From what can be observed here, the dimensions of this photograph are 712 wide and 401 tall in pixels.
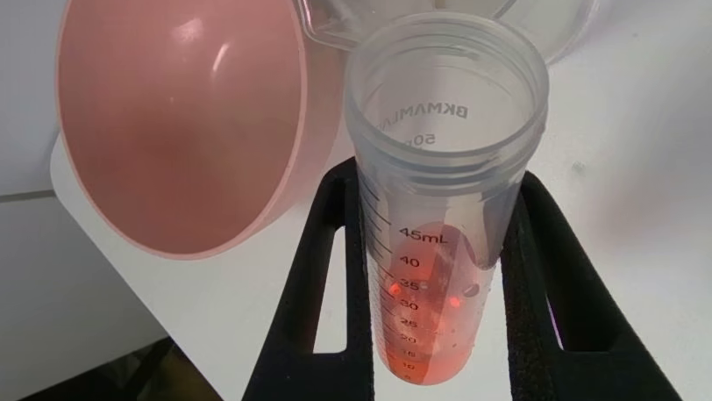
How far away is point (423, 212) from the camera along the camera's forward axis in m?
0.099

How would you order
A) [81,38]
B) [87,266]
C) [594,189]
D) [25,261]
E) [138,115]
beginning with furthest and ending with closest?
[87,266]
[25,261]
[138,115]
[81,38]
[594,189]

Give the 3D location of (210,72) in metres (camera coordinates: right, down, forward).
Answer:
(-0.079, -0.070, 0.311)

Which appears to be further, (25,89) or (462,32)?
(25,89)

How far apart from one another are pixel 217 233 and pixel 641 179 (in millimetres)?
188

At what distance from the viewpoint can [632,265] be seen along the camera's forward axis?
0.762ft

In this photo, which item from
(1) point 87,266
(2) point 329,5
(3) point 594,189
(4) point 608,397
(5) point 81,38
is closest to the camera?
(4) point 608,397

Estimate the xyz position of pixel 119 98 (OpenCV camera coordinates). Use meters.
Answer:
(-0.122, -0.053, 0.299)

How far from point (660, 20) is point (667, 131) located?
44mm

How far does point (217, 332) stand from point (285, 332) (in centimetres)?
28.5

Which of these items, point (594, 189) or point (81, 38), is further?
point (81, 38)

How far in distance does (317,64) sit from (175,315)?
0.720ft

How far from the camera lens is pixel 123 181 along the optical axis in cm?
29.0

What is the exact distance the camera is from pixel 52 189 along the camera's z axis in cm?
43.3

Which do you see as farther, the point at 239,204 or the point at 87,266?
the point at 87,266

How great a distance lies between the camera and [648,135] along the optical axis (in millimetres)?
223

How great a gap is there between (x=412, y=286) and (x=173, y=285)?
0.281 metres

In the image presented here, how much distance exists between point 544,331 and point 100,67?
27.6cm

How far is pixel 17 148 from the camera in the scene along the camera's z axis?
387 millimetres

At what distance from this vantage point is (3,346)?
0.544m

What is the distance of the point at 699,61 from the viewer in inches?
8.31

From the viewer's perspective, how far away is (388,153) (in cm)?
9.1

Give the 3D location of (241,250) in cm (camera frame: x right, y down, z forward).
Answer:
(-6.7, 2.9, 33.6)
